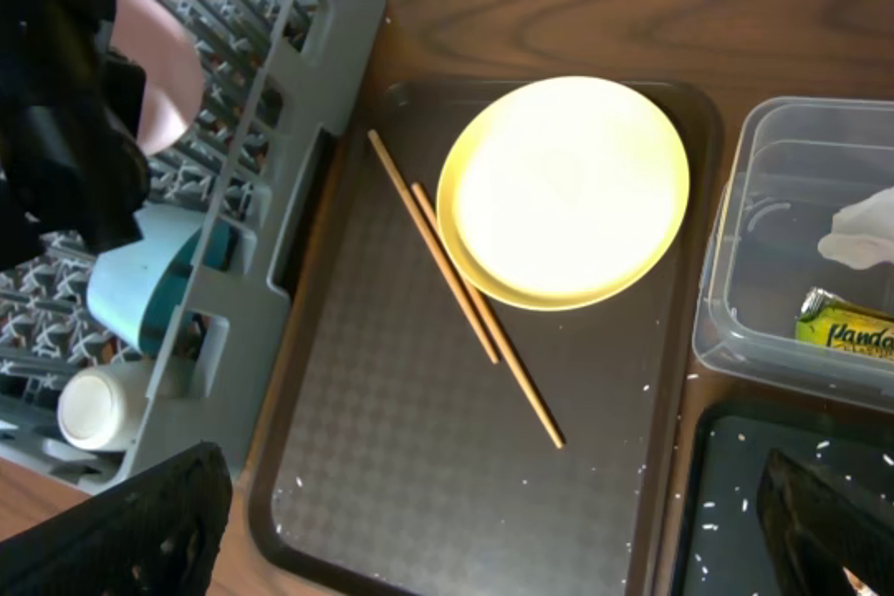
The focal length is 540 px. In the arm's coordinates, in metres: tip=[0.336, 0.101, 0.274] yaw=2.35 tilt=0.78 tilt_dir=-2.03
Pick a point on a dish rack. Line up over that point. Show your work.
Dish rack: pixel (283, 48)
Spot straight below the gripper: (620, 469)
Error right in the image ≈ -0.227 m
Error up in the image ≈ 0.310 m
Image right, in the arm's axes = (cos(yaw), sin(yaw)) = (cos(2.35), sin(2.35)) = (-0.703, 0.711)
Image up, in the arm's axes = (-sin(yaw), cos(yaw)) = (-0.711, -0.703)
Move = error right · image right + error up · image up = -0.227 · (-0.703, 0.711) + 0.310 · (-0.711, -0.703) = (-0.061, -0.379) m
Goal = tip + move = (0.336, 0.101) + (-0.061, -0.379) = (0.275, -0.278) m
Length of the move = √((-0.061)² + (-0.379)²) = 0.384 m
Lined up before the move (within 0.02 m)? 0.384 ≥ 0.02, so no
